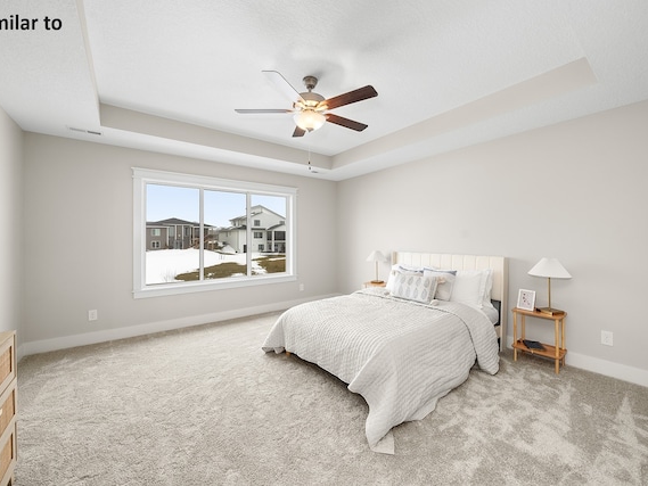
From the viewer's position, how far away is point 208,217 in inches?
179

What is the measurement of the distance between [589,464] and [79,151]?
5380 millimetres

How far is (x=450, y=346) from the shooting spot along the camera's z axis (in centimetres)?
249

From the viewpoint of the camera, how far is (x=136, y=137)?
11.1 feet

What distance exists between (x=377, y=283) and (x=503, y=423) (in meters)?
2.77

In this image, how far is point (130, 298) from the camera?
12.5 feet

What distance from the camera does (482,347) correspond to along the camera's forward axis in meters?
2.72

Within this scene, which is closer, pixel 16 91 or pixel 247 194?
pixel 16 91

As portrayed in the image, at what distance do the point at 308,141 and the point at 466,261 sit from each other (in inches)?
110

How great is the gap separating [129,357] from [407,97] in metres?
4.03

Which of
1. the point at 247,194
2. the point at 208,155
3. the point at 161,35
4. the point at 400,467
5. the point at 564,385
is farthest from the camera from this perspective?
the point at 247,194

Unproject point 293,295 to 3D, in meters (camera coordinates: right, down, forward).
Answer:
(-0.57, 0.98, 5.32)

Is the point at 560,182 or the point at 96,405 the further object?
the point at 560,182

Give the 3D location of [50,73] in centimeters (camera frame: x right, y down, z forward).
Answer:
(-199, -124, 213)

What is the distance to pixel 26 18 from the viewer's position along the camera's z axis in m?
1.59

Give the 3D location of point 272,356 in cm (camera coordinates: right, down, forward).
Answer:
(-56, 126, 315)

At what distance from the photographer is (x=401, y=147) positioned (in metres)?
3.77

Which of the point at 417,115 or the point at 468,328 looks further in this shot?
the point at 417,115

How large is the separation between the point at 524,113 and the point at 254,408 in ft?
11.8

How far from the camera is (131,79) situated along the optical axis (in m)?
2.60

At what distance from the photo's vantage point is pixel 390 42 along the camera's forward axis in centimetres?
207

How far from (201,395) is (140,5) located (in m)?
2.81

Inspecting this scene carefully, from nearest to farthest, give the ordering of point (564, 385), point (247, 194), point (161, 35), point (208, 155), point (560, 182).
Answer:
point (161, 35)
point (564, 385)
point (560, 182)
point (208, 155)
point (247, 194)
